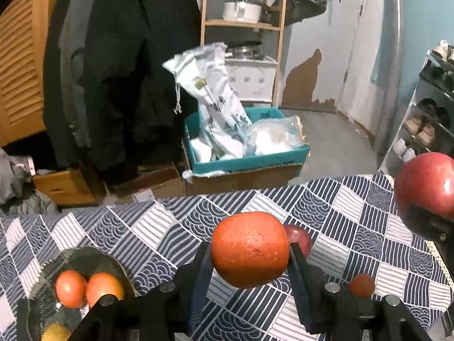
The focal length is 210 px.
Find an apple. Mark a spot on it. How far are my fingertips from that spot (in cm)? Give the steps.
Where the fingertips would meet: pixel (247, 247), depth ≈ 13.1 cm
Apple: pixel (298, 234), depth ≈ 31.8 cm
Ahead = object depth − fingertip depth = 31.8 − 13.1 = 18.7 cm
Right of the fingertips ≈ 7.8 cm
Down from the fingertips ≈ 3.0 cm
Straight-line distance = √(ahead² + right² + down²) = √(18.7² + 7.8² + 3.0²) = 20.5 cm
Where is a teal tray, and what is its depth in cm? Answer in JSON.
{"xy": [294, 157], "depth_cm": 61.1}
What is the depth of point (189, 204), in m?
0.383
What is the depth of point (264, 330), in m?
0.258
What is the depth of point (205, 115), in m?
0.538
